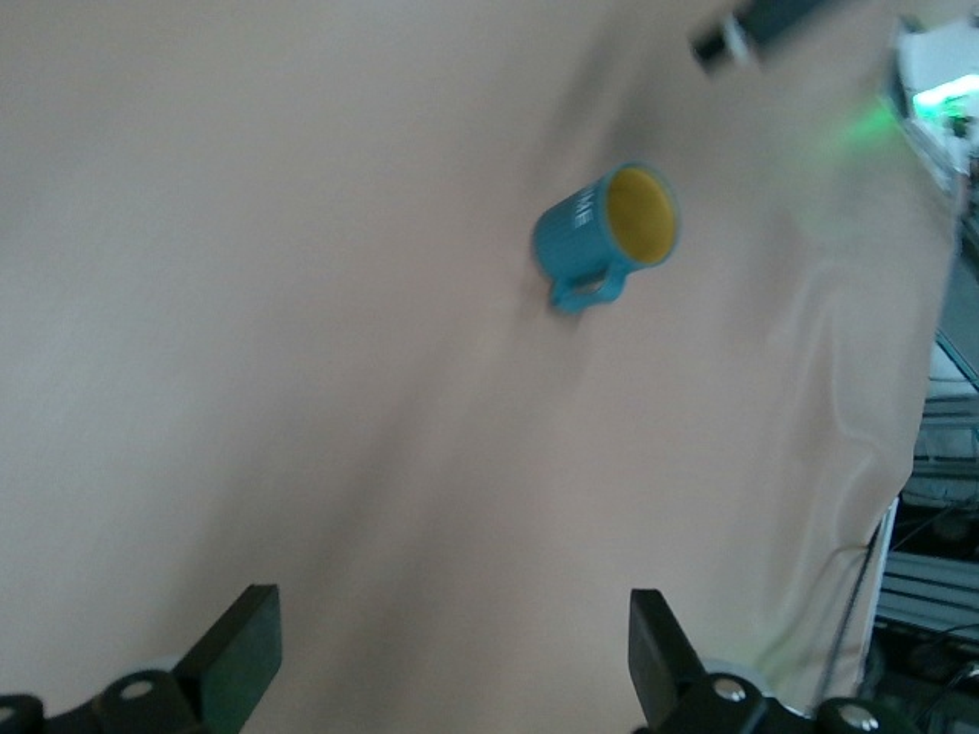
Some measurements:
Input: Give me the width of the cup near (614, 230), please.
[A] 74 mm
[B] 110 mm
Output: [A]
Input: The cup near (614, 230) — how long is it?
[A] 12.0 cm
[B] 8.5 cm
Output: [A]
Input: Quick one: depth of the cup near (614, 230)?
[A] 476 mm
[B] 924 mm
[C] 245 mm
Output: [A]
